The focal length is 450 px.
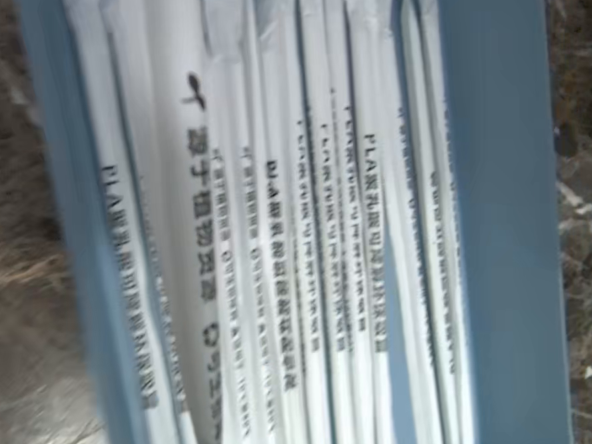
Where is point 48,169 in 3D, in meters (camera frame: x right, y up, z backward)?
(-0.092, 0.019, -0.152)

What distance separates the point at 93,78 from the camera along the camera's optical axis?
148 millimetres

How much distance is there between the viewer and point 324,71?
0.190 m

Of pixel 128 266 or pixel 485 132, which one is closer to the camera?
pixel 128 266

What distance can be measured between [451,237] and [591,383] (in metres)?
0.130

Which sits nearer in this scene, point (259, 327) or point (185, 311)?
point (185, 311)

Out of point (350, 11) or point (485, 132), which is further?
point (485, 132)

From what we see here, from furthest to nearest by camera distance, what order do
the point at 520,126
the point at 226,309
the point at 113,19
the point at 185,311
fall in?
the point at 520,126 → the point at 226,309 → the point at 113,19 → the point at 185,311

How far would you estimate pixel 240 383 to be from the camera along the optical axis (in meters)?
0.181

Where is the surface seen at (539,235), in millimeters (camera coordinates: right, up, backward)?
(94, -5, -204)

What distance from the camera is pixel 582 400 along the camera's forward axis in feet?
0.923

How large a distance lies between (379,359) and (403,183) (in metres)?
0.074

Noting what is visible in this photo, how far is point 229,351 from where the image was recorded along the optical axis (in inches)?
6.97

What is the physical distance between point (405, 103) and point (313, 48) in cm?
5.1

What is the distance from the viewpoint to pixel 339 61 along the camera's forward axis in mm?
192

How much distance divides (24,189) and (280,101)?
0.337 ft

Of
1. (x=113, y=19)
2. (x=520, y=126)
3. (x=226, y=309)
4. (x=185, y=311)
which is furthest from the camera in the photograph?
(x=520, y=126)

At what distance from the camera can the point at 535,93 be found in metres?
0.196

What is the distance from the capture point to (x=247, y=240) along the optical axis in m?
0.176

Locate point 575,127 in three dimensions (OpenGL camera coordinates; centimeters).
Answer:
(13.8, 4.5, -26.5)

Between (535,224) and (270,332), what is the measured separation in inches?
4.48

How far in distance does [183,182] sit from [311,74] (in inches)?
4.73

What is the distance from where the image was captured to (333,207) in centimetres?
19.4
